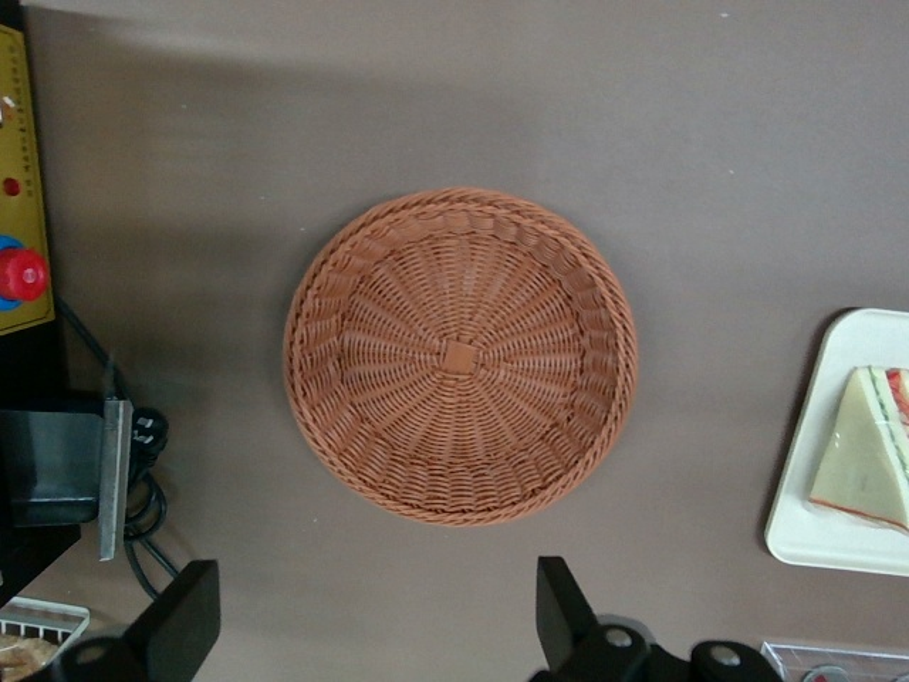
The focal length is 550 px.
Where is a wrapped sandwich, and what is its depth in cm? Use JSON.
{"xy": [865, 452], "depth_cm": 48.3}
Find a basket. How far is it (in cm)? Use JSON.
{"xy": [462, 375], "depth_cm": 50.0}
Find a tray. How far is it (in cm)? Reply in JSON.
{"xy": [833, 527], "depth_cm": 55.0}
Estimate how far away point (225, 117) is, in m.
0.460
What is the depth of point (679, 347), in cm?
50.7
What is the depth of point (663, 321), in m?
0.500
